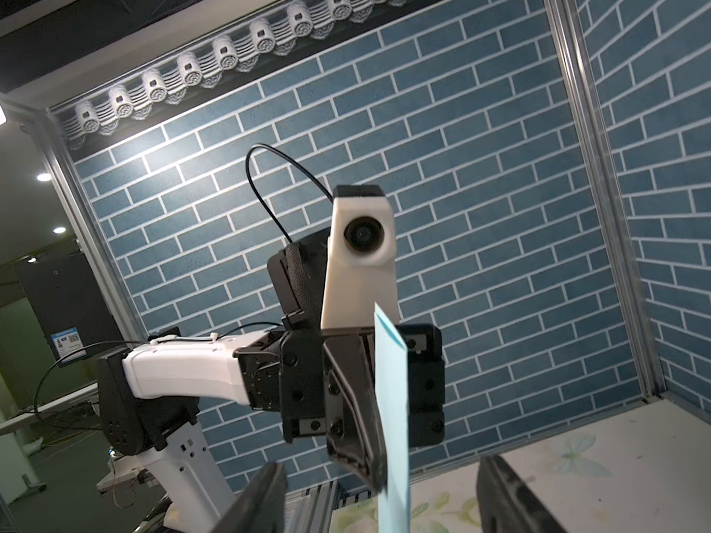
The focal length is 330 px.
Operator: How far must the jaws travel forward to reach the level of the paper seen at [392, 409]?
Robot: approximately 2.5 centimeters
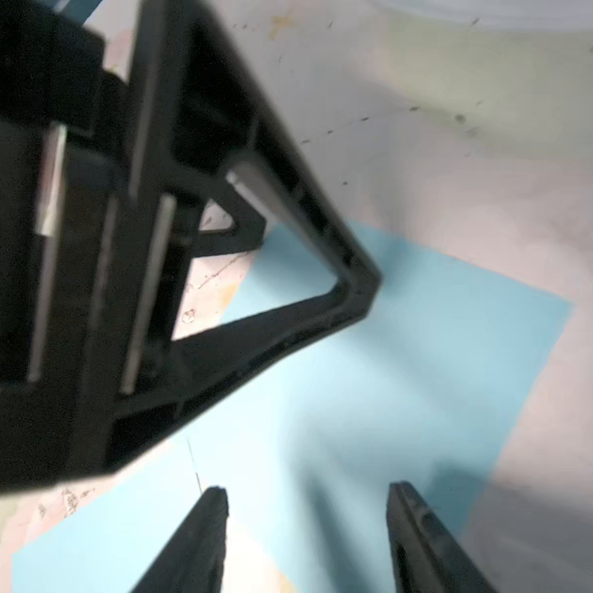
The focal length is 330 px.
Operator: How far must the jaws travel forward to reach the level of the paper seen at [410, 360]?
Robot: approximately 3.4 centimeters
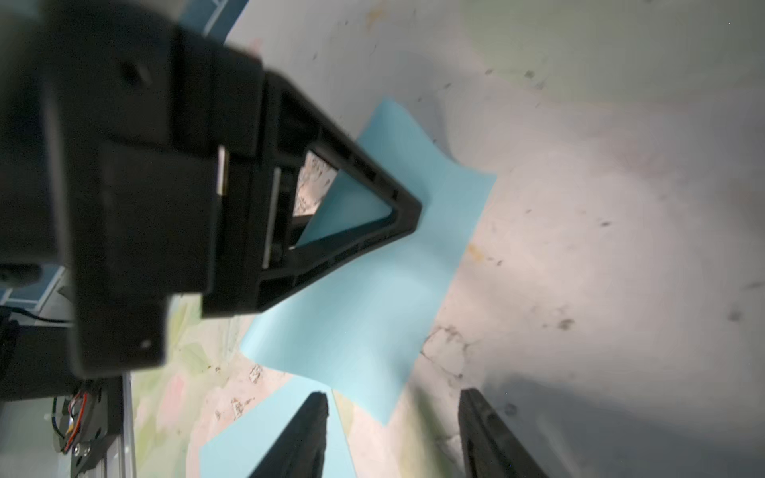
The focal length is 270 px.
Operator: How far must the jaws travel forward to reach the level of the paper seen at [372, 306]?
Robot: approximately 3.8 centimeters
